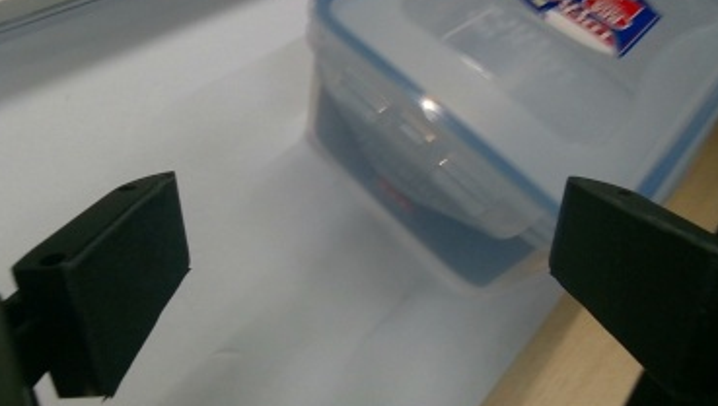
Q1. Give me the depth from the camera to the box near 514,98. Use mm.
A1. It's 134 mm away.

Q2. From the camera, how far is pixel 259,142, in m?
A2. Roughly 0.189 m.

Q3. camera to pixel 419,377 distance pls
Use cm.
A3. I'd estimate 15.1 cm.

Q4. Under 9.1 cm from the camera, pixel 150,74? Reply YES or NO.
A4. NO

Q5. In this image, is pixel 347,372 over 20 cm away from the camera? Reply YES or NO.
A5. NO

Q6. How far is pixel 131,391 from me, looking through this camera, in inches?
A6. 5.2 in from the camera.

